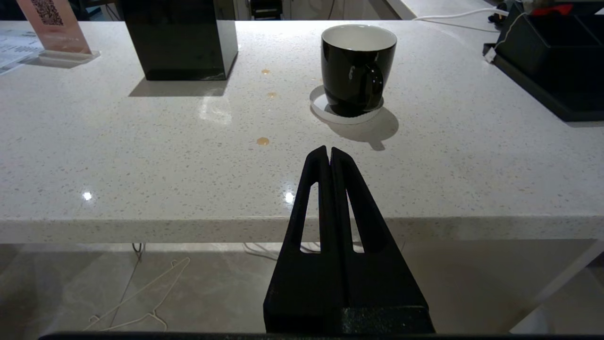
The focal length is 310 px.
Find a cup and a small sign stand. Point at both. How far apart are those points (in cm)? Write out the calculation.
Cup: at (356, 71), depth ~ 35.1 cm
Small sign stand: at (52, 28), depth ~ 53.6 cm
Offset in the image plane ~ 51.7 cm
Depth offset = 53.6 - 35.1 = 18.5 cm
Total distance = sqrt(offset in the image plane**2 + depth offset**2) = sqrt(51.7**2 + 18.5**2) = 54.9 cm
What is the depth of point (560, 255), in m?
0.359
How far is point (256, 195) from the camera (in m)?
0.312
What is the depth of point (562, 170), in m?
0.336
